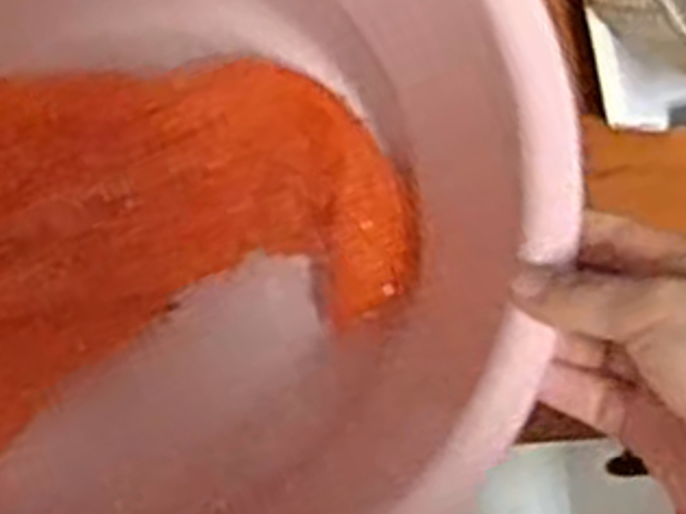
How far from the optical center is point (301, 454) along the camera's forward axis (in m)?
0.581

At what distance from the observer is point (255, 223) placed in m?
0.593

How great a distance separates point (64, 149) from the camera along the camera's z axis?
22.36 inches

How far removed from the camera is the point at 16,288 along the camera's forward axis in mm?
567

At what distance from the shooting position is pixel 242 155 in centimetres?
58.7

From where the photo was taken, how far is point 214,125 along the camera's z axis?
0.583m

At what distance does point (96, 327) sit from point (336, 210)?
11.1 cm

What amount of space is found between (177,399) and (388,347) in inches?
3.52

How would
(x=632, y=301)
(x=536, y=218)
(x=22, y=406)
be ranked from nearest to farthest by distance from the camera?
(x=632, y=301), (x=536, y=218), (x=22, y=406)

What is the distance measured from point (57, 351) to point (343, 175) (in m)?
0.139

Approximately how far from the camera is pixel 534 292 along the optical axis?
47.3cm

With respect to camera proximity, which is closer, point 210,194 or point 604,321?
point 604,321

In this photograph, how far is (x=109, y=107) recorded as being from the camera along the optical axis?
57.2cm

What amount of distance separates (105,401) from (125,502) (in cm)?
4.2

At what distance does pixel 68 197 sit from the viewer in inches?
22.50

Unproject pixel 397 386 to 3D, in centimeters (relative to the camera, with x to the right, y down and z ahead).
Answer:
(2.1, 5.2, 58.7)

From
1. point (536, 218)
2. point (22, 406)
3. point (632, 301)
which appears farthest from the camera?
point (22, 406)

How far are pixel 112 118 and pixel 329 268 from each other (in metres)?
0.110

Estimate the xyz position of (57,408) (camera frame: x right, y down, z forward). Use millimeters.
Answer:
(-116, 62, 573)

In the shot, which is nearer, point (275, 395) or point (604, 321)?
point (604, 321)

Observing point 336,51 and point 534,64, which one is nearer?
point 534,64

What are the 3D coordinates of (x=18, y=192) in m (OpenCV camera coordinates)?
(-0.131, -0.026, 0.563)

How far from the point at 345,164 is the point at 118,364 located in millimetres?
126
